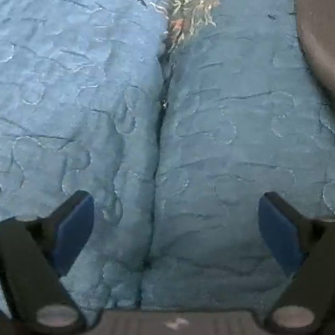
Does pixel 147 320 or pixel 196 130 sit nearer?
pixel 147 320

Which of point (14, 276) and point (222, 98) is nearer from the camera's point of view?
point (14, 276)

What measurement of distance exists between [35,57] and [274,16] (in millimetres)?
205

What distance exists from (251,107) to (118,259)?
143 mm

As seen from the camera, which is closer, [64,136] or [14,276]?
[14,276]

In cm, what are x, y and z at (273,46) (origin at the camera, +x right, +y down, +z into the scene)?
(8.7, -9.8, 31.1)

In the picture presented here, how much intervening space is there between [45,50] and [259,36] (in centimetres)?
17.5

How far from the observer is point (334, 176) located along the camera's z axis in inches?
10.11

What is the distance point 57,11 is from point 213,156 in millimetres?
172

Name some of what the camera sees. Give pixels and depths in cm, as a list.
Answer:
- blue quilt (63, 71): 28.2 cm

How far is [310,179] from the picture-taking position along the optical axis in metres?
0.257

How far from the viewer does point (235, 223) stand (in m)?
0.253

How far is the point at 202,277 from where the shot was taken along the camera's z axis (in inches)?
9.82

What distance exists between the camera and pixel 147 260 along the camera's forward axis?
271 mm

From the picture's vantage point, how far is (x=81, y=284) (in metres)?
0.249

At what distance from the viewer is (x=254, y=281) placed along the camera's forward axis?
24.0cm

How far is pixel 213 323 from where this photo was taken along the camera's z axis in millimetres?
59

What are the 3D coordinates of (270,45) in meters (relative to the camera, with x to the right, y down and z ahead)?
(0.085, -0.099, 0.312)
